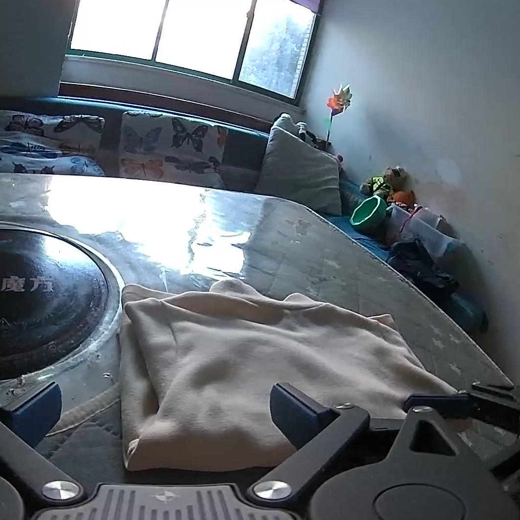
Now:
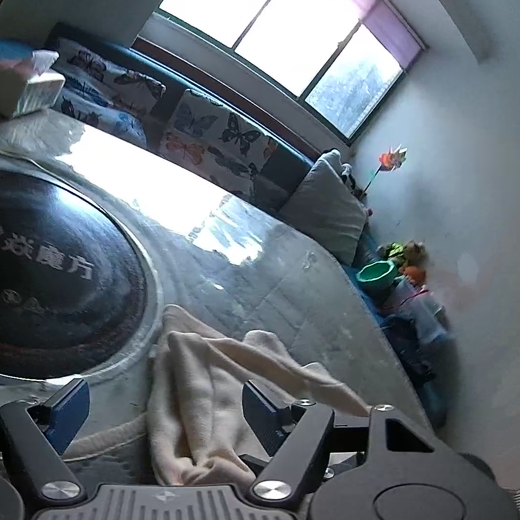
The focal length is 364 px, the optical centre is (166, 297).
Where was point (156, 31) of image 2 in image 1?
[76, 71]
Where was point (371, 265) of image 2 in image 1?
[360, 206]
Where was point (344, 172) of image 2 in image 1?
[301, 131]
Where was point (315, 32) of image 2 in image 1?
[221, 13]
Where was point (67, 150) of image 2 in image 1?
[13, 199]
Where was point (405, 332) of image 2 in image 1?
[414, 254]
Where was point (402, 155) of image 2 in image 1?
[347, 92]
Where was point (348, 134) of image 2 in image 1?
[292, 95]
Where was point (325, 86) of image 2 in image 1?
[252, 59]
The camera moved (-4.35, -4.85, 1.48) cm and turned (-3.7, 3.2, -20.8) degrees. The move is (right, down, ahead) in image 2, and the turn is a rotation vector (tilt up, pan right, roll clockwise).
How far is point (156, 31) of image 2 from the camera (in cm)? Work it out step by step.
In image 1: (76, 71)
Lens distortion: too large to triangulate
Estimated depth ≈ 200.0 cm
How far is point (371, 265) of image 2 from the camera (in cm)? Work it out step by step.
In image 1: (360, 206)
Lens distortion: too large to triangulate
Estimated depth ≈ 203.5 cm
